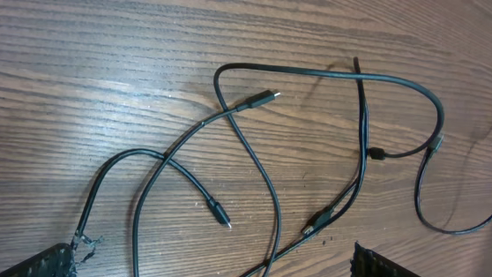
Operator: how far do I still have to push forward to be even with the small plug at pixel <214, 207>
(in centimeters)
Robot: 14.1 centimeters
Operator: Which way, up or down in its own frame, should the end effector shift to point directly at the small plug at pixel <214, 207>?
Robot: down
